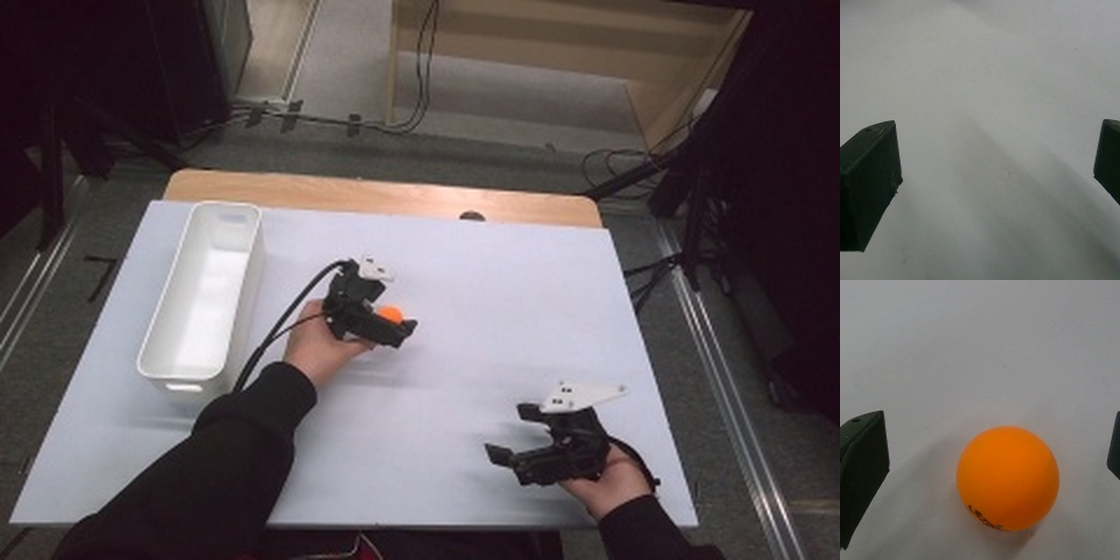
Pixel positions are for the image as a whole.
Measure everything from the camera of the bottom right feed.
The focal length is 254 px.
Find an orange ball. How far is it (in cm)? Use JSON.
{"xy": [1008, 477], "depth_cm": 8.6}
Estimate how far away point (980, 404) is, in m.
0.141
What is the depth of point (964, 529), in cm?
11.1
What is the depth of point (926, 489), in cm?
11.8
